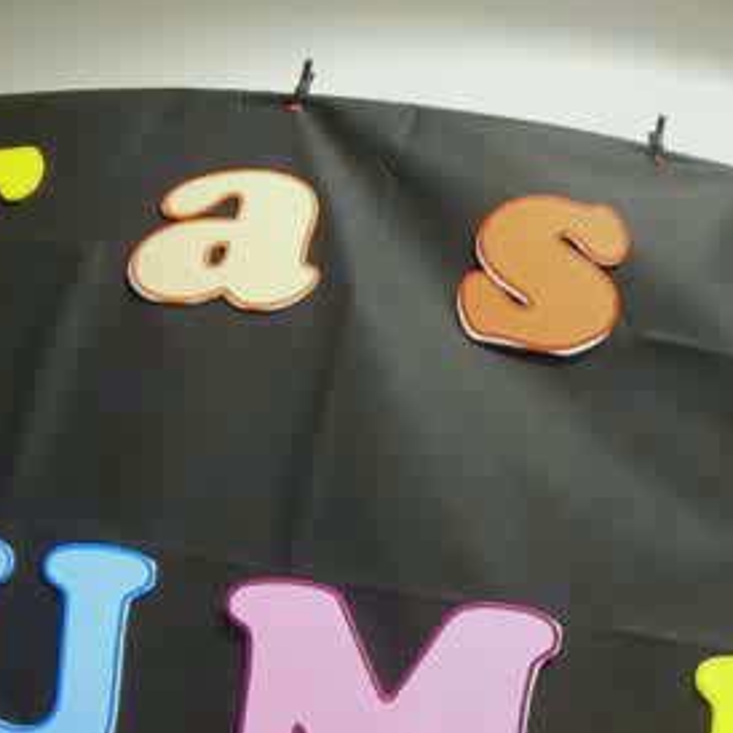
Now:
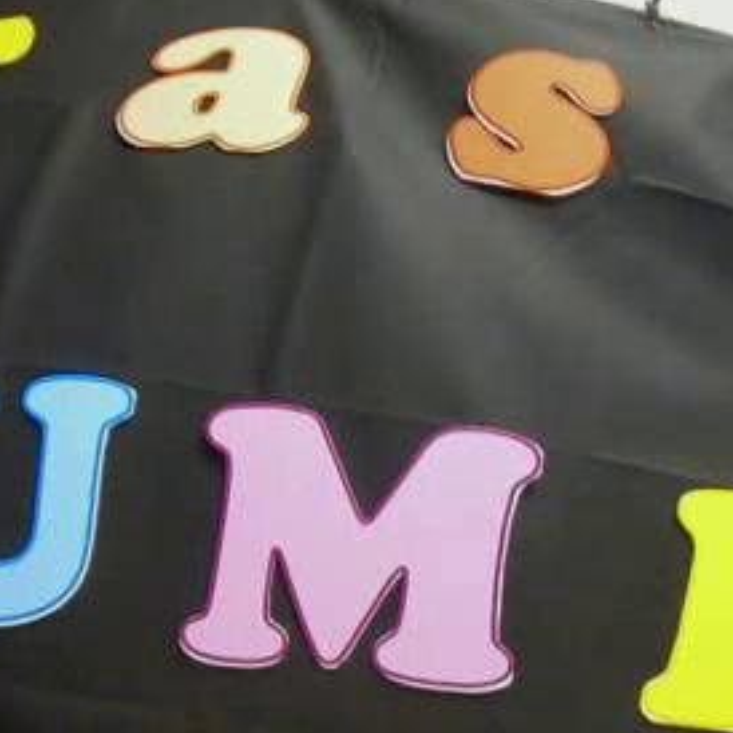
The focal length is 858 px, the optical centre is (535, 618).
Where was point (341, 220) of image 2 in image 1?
[354, 382]
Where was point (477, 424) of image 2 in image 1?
[495, 599]
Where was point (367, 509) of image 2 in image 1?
[387, 686]
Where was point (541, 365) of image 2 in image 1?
[556, 534]
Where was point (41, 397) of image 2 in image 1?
[62, 565]
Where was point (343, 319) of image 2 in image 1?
[360, 489]
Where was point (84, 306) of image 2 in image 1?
[101, 469]
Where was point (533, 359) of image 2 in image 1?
[548, 528]
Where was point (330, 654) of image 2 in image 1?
out of view
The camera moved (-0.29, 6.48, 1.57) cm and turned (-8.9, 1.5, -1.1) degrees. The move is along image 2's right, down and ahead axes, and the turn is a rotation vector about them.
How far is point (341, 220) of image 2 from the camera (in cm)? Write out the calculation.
Same point in image 1: (354, 382)
Lens distortion: too large to triangulate
Depth by eye ≈ 85.5 cm
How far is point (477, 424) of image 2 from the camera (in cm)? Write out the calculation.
Same point in image 1: (495, 599)
Lens distortion: too large to triangulate
Depth by eye ≈ 89.5 cm
